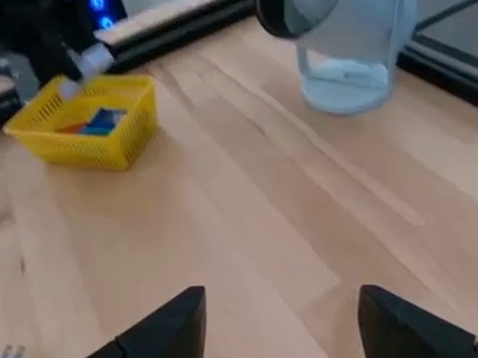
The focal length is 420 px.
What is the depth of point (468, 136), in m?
0.42
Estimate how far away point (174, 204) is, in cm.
43.4
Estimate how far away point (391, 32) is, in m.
0.42
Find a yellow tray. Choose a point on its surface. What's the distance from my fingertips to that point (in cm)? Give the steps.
Where the fingertips would meet: pixel (289, 304), depth ≈ 10.9 cm
Yellow tray: pixel (114, 92), depth ≈ 52.9 cm
Forward = object depth - fingertip depth = 52.9 - 10.9 = 42.0 cm
Right of the fingertips ≈ -17.8 cm
Down from the fingertips ≈ -19.5 cm
Total distance = √(forward² + right² + down²) = √(42.0² + (-17.8)² + (-19.5)²) = 49.6 cm
